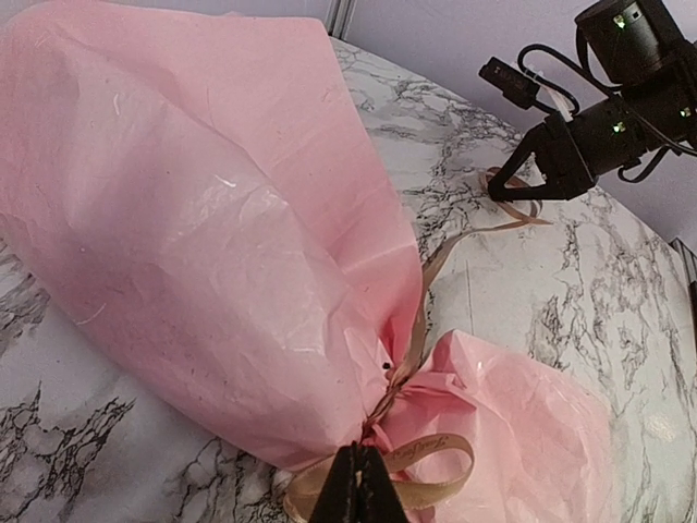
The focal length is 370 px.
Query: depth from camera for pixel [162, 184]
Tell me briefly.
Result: Around 11 cm.
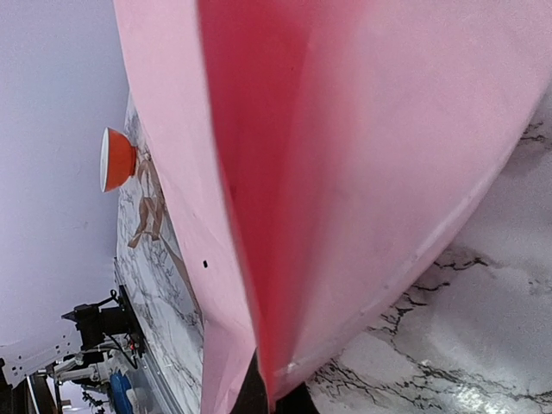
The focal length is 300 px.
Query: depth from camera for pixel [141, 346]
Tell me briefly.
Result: Around 51 cm.
